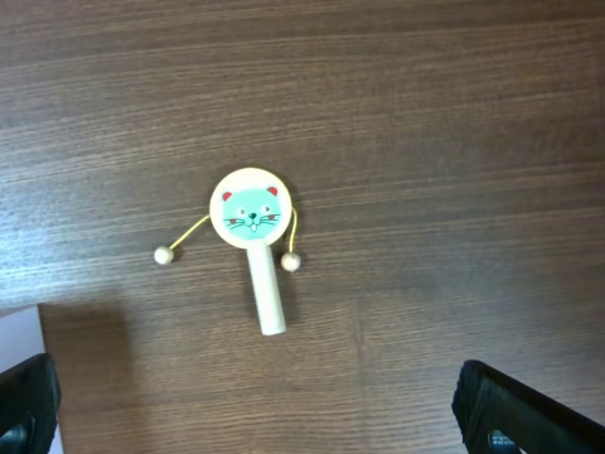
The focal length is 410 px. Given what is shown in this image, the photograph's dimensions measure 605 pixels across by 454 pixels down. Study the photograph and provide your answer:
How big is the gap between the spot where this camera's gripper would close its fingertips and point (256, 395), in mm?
182

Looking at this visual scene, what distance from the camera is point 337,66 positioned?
26.3 centimetres

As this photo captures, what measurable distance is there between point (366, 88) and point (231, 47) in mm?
91

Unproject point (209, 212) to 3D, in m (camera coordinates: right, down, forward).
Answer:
(-0.060, -0.009, 0.258)

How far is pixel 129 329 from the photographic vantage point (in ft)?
0.835

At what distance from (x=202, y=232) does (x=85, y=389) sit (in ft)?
0.419

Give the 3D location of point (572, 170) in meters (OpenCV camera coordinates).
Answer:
(0.169, -0.035, 0.273)

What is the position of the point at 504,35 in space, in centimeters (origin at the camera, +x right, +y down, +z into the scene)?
(12.7, -12.1, 27.0)

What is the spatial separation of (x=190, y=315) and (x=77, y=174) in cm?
11.8

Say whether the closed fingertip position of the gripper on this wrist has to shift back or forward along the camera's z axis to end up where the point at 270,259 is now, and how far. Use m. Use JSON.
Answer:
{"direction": "forward", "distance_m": 0.153}

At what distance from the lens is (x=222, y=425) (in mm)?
258

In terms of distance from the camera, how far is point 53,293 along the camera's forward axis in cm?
25.1

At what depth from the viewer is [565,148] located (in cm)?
27.3

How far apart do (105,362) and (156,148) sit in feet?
0.469

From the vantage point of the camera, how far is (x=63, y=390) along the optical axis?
0.252 m

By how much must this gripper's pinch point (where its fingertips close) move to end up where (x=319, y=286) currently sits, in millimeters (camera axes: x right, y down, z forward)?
(20, 3, 168)

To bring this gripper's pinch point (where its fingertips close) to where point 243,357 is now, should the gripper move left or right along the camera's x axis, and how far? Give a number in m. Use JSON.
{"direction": "left", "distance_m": 0.028}

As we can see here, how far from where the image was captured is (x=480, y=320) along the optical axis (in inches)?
10.58

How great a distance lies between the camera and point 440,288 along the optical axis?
0.877ft

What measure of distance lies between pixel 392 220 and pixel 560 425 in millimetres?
201

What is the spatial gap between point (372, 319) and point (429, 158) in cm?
10.8

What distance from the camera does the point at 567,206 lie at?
27.2 cm
